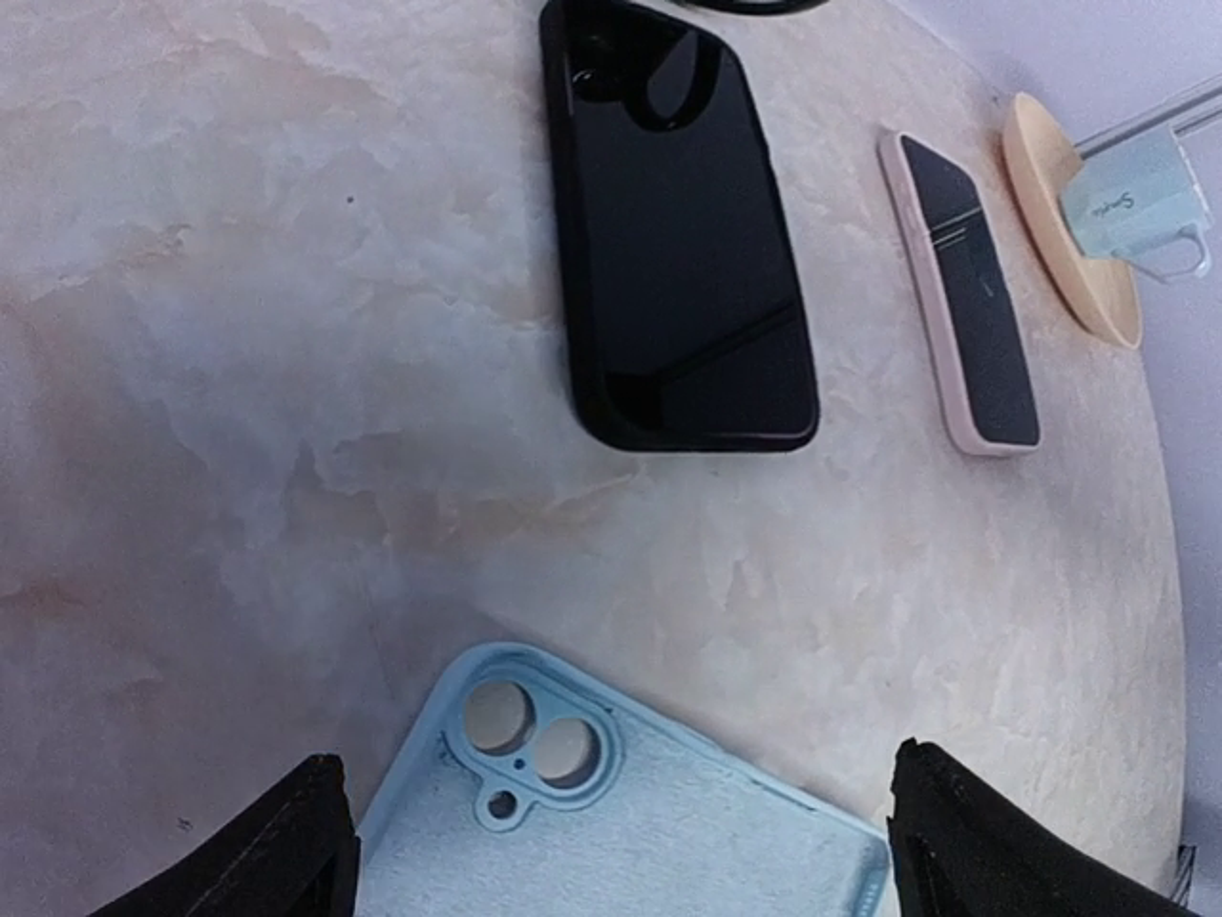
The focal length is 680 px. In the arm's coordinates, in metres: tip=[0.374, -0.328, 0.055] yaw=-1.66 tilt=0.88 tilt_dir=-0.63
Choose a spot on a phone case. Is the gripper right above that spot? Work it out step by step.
Phone case: at (669, 826)
Spot straight below the gripper: (506, 753)
Offset right in the image: about 0.041 m
Offset up in the image: about -0.022 m
Image right, in the arm's axes = (cos(yaw), sin(yaw)) = (cos(-1.66), sin(-1.66)) = (-0.089, -0.996)
Image up, in the arm's axes = (-sin(yaw), cos(yaw)) = (0.996, -0.089)
Move = offset right * image right + offset up * image up = 0.041 * (-0.089, -0.996) + (-0.022) * (0.996, -0.089) = (-0.026, -0.039) m
Target = tip + move = (0.374, -0.328) + (-0.026, -0.039) = (0.348, -0.367) m
Length of the move = sqrt((-0.026)^2 + (-0.039)^2) = 0.047 m
Lined up (within 0.02 m)? 0.047 >= 0.02, so no
